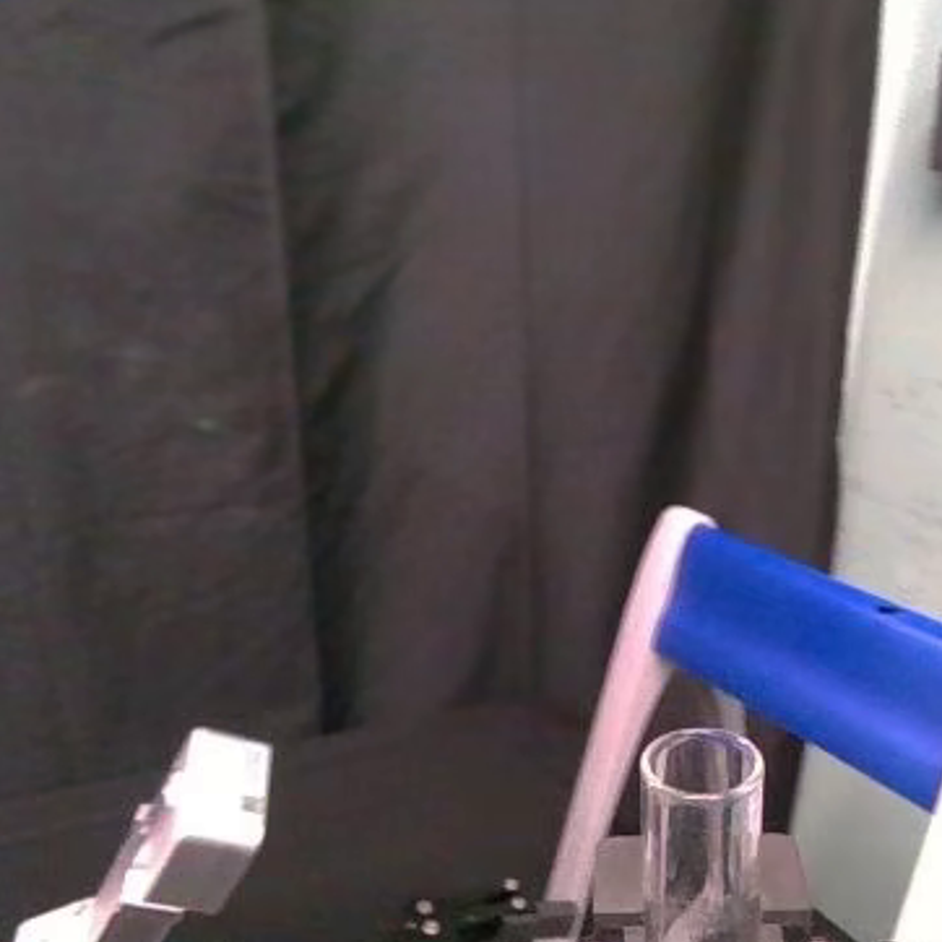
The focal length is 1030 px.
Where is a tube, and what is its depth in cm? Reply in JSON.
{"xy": [703, 776], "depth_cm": 14.3}
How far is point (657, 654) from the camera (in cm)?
53.9
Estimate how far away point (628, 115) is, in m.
0.793
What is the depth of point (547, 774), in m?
0.814
